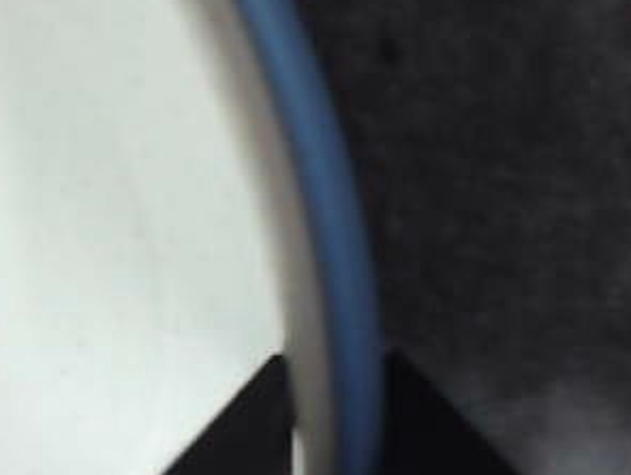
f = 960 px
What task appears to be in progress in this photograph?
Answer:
A gripper appears to be grasping or releasing the rim of a dish-like object.
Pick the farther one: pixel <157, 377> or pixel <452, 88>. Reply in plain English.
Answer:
pixel <157, 377>
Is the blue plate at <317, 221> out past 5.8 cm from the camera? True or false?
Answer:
True.
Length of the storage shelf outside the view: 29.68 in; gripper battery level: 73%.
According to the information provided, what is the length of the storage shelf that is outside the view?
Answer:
The storage shelf is 29.68 in long.
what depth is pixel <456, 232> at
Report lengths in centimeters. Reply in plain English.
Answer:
It's 12.9 cm away.
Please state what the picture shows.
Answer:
The picture shows a close view of a pale, curved, dish-like object with a blue edge against a dark background, with black gripper tips at the bottom.
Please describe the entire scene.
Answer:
A smooth, whitish object with a curved blue rim and a greyish-beige band beside it fills the left part of the view. A dark, mottled surface lies to the right, with a paler patch near the lower right corner. Two black, angled gripper tips appear at the bottom, one on either side of the rim, and the image is somewhat blurred.
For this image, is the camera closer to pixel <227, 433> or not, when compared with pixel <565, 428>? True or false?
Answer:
True.
